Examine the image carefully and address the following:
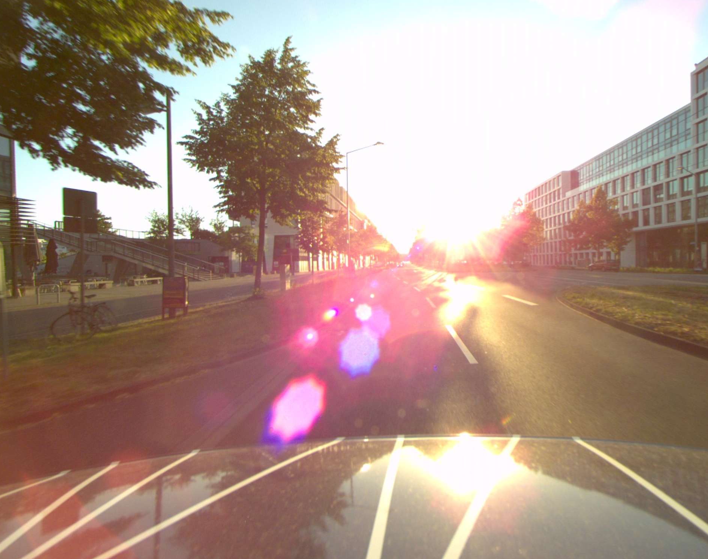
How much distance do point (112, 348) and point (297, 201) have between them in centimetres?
847

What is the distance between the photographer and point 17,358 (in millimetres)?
7386

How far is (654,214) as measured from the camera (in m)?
48.5

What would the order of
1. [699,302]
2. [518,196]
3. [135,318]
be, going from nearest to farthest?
[699,302]
[135,318]
[518,196]

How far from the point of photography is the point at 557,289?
1532 cm

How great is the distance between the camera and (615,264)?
1286 inches

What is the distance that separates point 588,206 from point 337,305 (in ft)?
154

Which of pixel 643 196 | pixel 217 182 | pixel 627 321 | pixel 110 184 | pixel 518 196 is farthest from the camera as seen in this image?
pixel 643 196

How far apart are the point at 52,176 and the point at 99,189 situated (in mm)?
716

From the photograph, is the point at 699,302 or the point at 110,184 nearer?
the point at 110,184

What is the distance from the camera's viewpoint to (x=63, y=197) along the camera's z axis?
26.3 feet

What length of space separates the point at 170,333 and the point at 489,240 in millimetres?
65724

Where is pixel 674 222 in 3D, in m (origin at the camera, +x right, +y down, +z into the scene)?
(47.88, -8.41, 44.35)

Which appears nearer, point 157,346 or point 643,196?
point 157,346

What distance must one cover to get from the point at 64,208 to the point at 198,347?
14.1 feet

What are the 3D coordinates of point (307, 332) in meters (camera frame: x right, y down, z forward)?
(-0.97, 1.20, 8.05)

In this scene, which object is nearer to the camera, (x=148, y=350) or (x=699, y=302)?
(x=148, y=350)

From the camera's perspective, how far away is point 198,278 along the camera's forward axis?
116ft

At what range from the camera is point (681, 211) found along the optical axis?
43129 mm

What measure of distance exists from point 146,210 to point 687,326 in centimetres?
8125

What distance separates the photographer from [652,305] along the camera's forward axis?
861 cm

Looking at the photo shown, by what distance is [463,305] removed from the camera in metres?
11.8

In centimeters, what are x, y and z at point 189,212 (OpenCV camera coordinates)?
(-3126, -1331, 7170)
